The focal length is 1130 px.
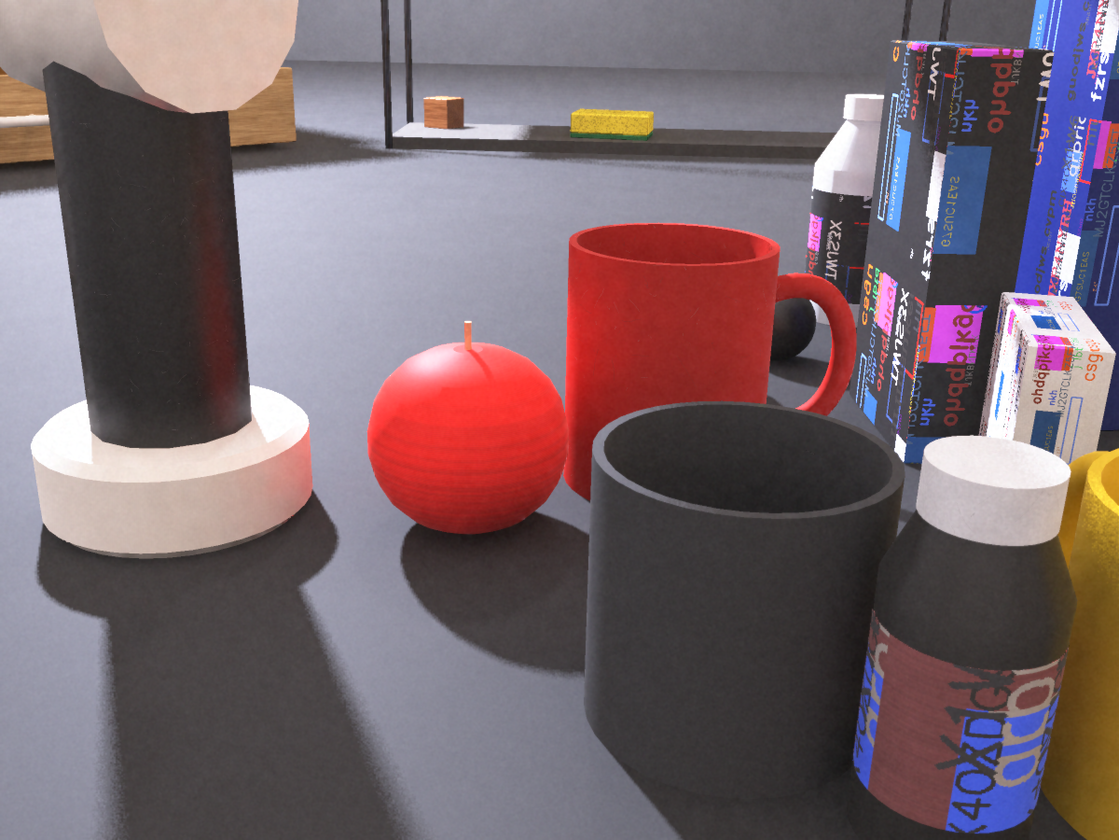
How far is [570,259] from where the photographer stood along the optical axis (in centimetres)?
44.0

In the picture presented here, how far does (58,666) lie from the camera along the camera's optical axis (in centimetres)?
33.4

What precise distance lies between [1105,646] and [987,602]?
0.157ft

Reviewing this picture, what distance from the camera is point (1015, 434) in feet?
1.306

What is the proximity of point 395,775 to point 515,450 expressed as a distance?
0.130 meters

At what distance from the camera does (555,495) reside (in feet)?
1.501

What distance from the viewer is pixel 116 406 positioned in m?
0.400

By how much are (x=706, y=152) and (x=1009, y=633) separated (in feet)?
4.259

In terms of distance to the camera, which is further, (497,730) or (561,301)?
(561,301)

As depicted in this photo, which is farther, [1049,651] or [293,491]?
[293,491]

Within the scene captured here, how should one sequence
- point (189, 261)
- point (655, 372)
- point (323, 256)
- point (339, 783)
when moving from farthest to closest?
point (323, 256) → point (655, 372) → point (189, 261) → point (339, 783)

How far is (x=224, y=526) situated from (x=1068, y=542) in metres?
0.279

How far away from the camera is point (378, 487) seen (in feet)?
1.512

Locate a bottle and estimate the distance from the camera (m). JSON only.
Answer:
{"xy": [965, 649], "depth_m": 0.238}

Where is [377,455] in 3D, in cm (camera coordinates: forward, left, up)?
(40.2, 6.5, -1.2)

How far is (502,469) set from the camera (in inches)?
15.29

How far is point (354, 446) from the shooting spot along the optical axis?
1.647ft

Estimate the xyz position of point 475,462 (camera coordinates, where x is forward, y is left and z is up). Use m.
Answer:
(0.385, 0.029, -0.014)
